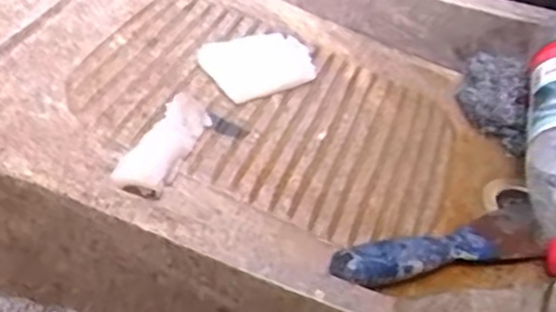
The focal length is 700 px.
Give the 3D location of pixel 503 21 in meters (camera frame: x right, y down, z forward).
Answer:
(0.192, -0.114, 0.595)

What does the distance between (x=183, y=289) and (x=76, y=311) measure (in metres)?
0.103

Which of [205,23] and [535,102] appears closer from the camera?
[535,102]

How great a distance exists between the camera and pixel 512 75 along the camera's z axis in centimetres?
58.0

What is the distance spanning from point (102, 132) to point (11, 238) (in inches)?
3.56

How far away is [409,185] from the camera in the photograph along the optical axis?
52.4 cm

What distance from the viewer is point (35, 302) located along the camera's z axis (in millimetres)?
502

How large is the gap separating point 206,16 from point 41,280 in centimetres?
26.3

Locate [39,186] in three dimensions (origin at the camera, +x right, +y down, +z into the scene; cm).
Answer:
(-14.3, 1.8, 42.4)

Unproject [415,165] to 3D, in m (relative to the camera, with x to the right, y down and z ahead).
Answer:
(0.106, 0.007, 0.540)

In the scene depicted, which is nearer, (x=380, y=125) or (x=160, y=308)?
(x=160, y=308)

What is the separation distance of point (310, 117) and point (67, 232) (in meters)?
0.209

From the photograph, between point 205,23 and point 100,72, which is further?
point 205,23

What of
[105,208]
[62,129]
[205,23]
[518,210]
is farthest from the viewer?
[205,23]

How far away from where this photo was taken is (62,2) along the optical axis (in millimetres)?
567

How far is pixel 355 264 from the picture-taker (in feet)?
1.412

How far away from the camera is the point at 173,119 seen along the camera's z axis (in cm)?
49.3

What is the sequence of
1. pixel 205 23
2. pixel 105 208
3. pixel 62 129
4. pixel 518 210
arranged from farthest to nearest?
1. pixel 205 23
2. pixel 518 210
3. pixel 62 129
4. pixel 105 208

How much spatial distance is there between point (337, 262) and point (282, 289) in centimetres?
4.3

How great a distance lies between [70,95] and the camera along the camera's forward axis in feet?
1.637

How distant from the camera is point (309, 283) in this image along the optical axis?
1.335 ft

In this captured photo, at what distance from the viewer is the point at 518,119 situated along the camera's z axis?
56.7cm

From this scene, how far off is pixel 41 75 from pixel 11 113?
4.5 cm
